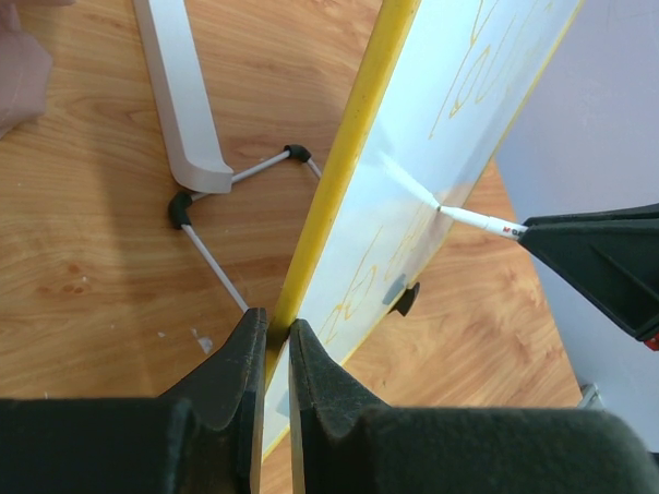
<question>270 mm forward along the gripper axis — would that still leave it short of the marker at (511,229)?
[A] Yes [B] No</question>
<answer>B</answer>
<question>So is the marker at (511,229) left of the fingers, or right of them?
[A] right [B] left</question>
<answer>A</answer>
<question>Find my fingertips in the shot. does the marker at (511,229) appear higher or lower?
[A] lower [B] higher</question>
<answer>B</answer>
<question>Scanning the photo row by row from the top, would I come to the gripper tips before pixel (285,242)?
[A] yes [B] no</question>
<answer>B</answer>
